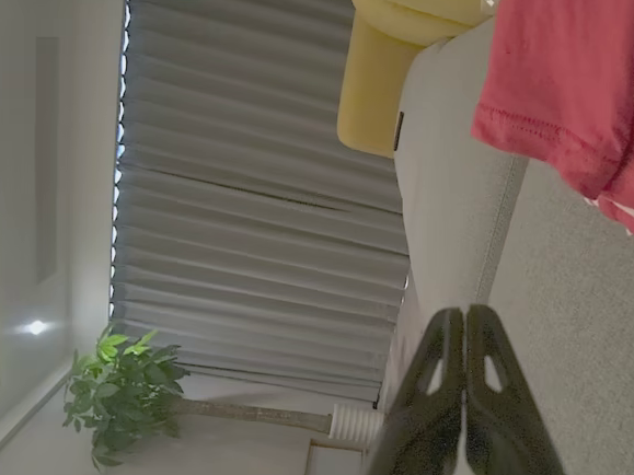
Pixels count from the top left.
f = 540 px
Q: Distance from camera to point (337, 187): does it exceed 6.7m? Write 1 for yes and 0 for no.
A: 0
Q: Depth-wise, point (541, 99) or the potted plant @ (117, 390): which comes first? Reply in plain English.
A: Of the two, point (541, 99) and the potted plant @ (117, 390), the one nearest the camera is point (541, 99).
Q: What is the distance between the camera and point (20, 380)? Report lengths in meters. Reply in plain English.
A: By my estimate, point (20, 380) is 3.97m from the camera.
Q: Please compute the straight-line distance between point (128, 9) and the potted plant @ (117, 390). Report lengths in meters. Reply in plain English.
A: The vector from point (128, 9) to the potted plant @ (117, 390) has a length of 2.31m.
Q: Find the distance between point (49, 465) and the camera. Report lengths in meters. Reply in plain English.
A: The distance between the lens and point (49, 465) is 3.42m.
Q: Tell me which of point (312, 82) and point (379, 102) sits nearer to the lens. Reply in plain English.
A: Looking at point (312, 82) and point (379, 102), the camera sits closer to point (379, 102).
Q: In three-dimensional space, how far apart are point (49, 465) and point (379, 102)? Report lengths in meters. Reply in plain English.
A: The distance separating point (49, 465) and point (379, 102) is roughly 2.77m.
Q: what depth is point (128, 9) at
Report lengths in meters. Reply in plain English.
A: The camera is separated from point (128, 9) by 3.78m.
